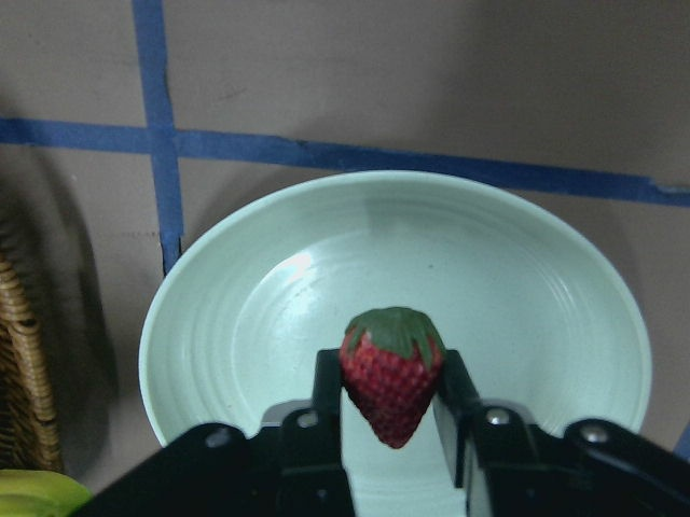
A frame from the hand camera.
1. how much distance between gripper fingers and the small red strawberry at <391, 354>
2.4 centimetres.
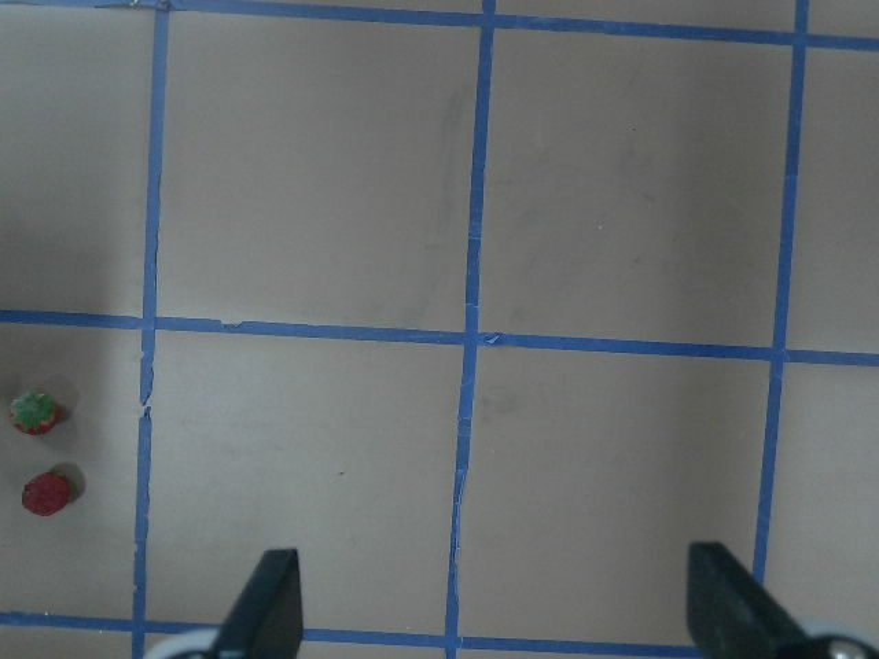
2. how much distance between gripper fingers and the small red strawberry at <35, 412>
42.7 centimetres.
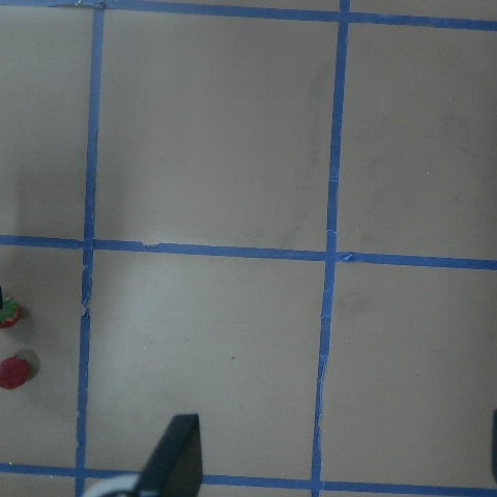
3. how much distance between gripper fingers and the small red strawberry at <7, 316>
42.9 centimetres.
